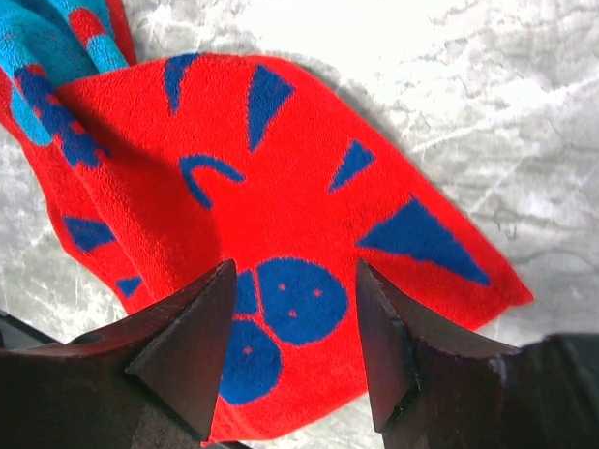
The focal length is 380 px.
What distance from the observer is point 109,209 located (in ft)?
0.597

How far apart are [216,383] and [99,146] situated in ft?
0.408

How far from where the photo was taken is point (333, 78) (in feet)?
0.530

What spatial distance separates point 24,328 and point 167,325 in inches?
14.21

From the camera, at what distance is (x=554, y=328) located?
152 millimetres

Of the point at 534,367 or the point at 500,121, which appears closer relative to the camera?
the point at 534,367

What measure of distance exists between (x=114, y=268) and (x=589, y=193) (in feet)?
0.843

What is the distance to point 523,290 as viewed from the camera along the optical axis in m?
0.152

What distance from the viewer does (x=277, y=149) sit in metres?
0.171

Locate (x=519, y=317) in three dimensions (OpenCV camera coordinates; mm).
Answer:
(93, 39, 157)

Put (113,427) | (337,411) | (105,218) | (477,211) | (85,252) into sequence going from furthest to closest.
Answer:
(85,252), (337,411), (105,218), (477,211), (113,427)

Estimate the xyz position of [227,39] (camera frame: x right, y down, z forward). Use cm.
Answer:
(-3.3, -8.6, 17.7)

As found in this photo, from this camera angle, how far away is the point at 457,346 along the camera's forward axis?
0.069 metres

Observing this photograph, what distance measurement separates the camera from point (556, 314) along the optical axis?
150 millimetres

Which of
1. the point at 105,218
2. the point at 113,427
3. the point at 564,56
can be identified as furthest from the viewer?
the point at 105,218

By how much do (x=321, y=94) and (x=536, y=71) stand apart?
0.078m

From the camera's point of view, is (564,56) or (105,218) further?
(105,218)

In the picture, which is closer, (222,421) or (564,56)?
(564,56)

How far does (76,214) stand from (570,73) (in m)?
0.263

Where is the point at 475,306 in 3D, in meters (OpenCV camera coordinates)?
(0.075, 0.035, 0.160)

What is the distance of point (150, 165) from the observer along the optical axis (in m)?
0.186

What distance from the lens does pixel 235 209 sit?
195 mm

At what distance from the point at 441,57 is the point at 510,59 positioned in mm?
24
